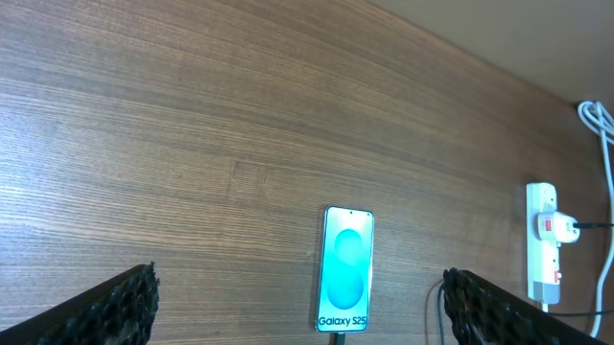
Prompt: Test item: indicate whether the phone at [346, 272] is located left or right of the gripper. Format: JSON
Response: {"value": "right"}

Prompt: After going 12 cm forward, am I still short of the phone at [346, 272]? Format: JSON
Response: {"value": true}

